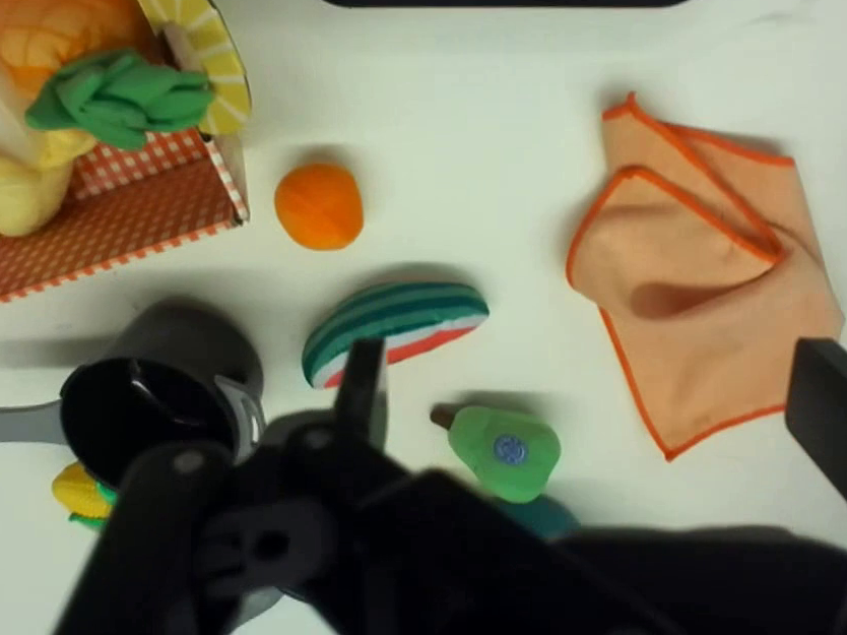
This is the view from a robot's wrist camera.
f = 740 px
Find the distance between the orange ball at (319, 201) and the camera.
17.6 in
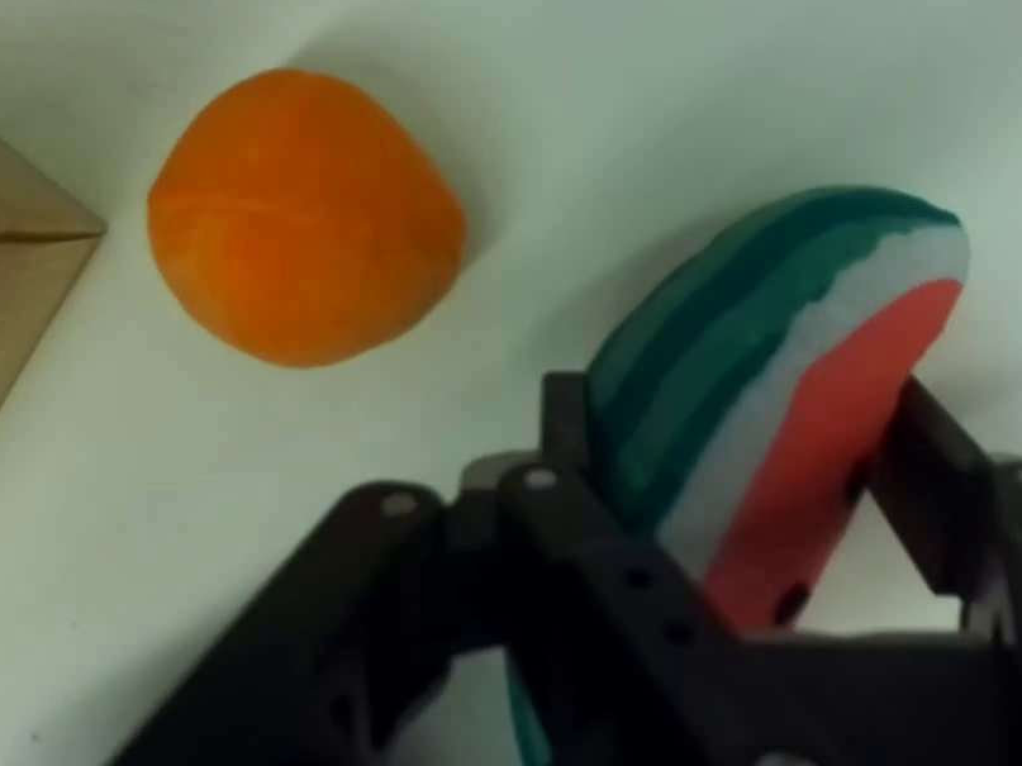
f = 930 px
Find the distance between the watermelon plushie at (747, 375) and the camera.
5.3 in
